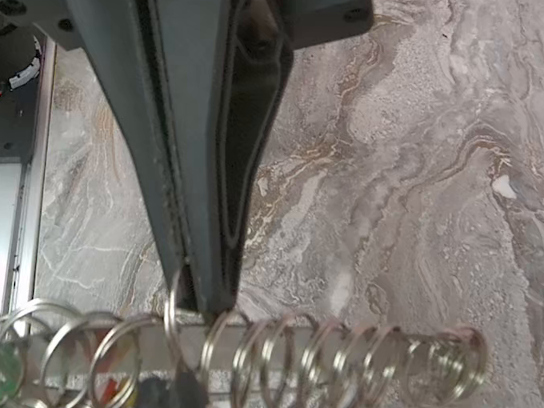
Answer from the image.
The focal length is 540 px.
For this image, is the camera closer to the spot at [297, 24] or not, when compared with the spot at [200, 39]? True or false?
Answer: false
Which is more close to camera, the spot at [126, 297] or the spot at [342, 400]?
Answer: the spot at [342, 400]
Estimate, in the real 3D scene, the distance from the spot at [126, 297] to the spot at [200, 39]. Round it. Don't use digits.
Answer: twelve inches
